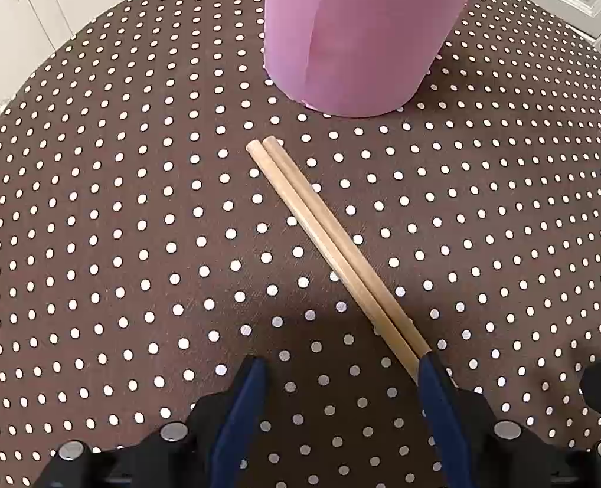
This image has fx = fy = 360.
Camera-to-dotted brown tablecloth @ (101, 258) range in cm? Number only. 12.8
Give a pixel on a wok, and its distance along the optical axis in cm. wok not visible
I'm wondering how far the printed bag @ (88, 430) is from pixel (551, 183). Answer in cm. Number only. not in view
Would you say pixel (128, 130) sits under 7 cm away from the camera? nope
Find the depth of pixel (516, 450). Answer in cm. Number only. 5.9
